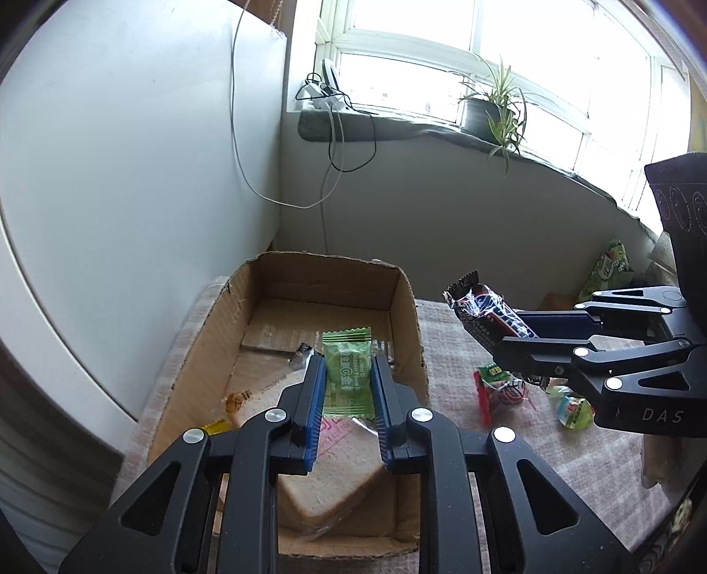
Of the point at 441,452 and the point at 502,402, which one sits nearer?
the point at 441,452

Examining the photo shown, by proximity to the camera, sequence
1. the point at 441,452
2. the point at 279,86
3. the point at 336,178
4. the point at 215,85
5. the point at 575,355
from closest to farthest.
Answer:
the point at 441,452
the point at 575,355
the point at 215,85
the point at 279,86
the point at 336,178

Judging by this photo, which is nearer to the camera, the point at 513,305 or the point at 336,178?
the point at 336,178

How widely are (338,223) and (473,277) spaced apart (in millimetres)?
585

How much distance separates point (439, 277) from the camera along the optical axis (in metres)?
0.793

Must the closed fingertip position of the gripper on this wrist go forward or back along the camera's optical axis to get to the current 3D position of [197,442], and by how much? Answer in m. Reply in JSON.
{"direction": "back", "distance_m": 0.069}

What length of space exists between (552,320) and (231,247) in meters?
0.437

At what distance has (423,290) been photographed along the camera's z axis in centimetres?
82.3

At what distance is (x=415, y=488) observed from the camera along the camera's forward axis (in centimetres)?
14.3

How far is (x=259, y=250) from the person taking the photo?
56.8 cm

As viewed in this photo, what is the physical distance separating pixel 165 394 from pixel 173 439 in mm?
87

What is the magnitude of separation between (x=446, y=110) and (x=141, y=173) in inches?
56.15

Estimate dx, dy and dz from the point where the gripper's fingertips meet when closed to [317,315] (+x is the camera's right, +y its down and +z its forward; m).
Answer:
(-0.035, -0.010, 0.169)

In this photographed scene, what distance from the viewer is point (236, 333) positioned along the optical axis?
0.249 m

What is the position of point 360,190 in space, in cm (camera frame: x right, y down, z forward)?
(2.9, -25.8, 64.1)

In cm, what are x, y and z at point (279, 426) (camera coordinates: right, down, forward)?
(-2.1, 4.0, 7.3)

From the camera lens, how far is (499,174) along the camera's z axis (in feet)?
1.917

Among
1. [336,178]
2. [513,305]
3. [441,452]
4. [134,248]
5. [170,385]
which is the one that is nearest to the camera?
[441,452]

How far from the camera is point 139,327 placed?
20.2cm

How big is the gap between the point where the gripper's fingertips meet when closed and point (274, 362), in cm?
14.0

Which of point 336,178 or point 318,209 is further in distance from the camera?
point 318,209

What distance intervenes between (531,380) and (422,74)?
4.804ft

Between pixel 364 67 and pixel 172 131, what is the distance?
126.4 centimetres

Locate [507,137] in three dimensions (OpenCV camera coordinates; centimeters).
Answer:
(33.3, -32.9, 43.2)

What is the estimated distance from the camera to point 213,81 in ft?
0.756

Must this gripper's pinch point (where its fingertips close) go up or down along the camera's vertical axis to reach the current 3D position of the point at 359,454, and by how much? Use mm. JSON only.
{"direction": "down", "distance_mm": 68}

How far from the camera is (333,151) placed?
58.2 cm
